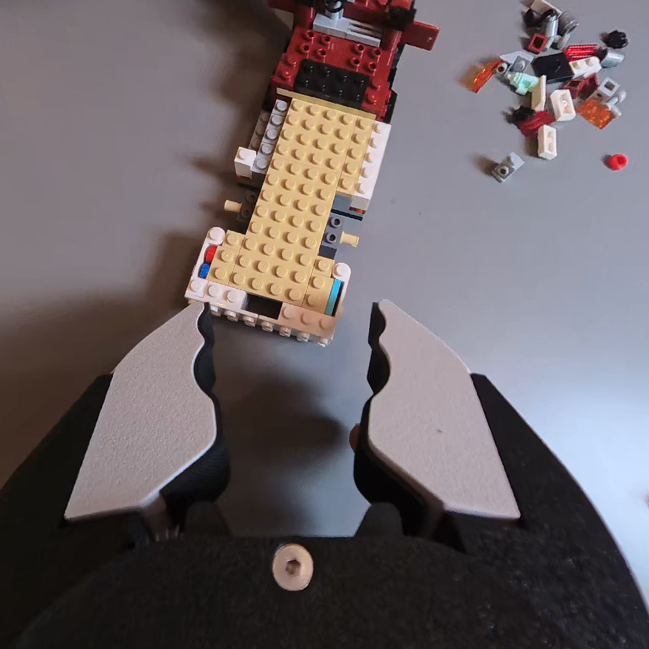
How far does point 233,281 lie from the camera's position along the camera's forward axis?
0.14 m

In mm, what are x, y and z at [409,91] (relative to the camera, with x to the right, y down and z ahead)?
(45, -127, 194)

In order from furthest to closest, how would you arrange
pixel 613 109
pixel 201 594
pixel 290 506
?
1. pixel 613 109
2. pixel 290 506
3. pixel 201 594

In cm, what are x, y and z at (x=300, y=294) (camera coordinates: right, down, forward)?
(-1.1, -1.3, 14.5)

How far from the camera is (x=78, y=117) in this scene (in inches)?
6.66

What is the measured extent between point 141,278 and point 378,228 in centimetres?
11.9

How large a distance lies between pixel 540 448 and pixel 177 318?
10.2 cm

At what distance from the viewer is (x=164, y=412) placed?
7.6 cm

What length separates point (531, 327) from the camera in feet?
0.57

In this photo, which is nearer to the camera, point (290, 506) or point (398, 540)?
point (398, 540)

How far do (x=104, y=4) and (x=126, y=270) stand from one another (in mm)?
158

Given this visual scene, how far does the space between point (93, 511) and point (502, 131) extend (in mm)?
236

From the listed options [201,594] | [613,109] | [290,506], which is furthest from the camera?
[613,109]

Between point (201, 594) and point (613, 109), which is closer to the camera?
point (201, 594)

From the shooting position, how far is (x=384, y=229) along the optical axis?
0.580 feet

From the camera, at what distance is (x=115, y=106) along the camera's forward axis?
17.3 centimetres

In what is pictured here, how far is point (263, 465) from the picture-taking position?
149 millimetres

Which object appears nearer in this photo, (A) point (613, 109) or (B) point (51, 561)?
(B) point (51, 561)

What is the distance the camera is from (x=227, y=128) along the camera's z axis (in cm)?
17.8

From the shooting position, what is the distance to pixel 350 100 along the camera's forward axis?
0.520ft

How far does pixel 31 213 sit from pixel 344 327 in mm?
164

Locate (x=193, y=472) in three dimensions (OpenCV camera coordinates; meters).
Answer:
(-0.026, 0.029, 0.065)

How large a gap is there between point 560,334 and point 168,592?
0.622 feet
